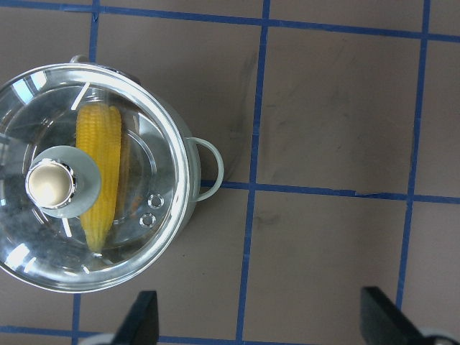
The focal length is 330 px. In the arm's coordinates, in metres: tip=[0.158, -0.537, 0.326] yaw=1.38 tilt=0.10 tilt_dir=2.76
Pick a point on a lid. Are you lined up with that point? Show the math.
Lid: pixel (95, 176)
Going straight down, the gripper lands at: (236, 214)
Gap right in the image ≈ -0.139 m
Gap up in the image ≈ 0.059 m
Image right, in the arm's axes = (cos(yaw), sin(yaw)) = (cos(1.38), sin(1.38)) = (0.190, 0.982)
Image up, in the arm's axes = (-sin(yaw), cos(yaw)) = (-0.982, 0.190)
Move = gap right × image right + gap up × image up = -0.139 × (0.190, 0.982) + 0.059 × (-0.982, 0.190) = (-0.084, -0.125) m
Target = tip + move = (0.158, -0.537) + (-0.084, -0.125) = (0.074, -0.662) m
Length of the move = √((-0.084)² + (-0.125)²) = 0.151 m
Lined up (within 0.02 m)? 0.151 ≥ 0.02, so no
